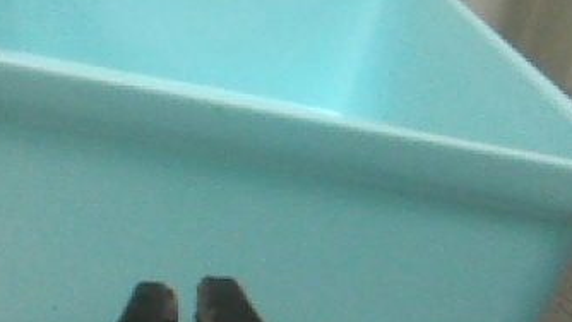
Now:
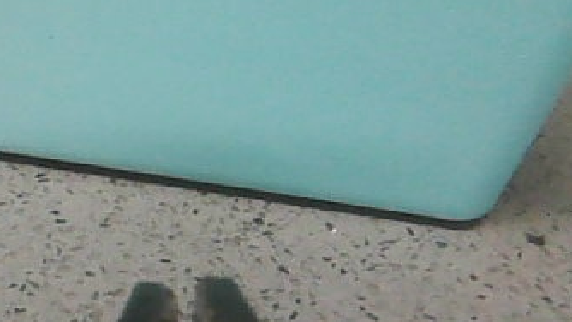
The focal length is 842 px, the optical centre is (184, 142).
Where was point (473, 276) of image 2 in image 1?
out of view
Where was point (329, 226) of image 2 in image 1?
out of view
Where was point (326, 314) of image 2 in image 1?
out of view
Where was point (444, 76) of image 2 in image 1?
out of view
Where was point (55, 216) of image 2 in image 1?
out of view
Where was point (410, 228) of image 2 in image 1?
out of view
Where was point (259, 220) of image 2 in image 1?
out of view
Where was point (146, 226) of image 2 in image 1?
out of view
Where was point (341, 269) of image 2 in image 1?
out of view
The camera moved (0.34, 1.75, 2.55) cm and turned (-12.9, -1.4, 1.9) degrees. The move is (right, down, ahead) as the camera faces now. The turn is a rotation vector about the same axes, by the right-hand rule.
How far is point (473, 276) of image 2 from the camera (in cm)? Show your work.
Match in image 1: out of view, so can't triangulate
Estimated depth ~ 20.7 cm
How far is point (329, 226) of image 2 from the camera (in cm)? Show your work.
Match in image 1: out of view, so can't triangulate
Estimated depth ~ 21.6 cm
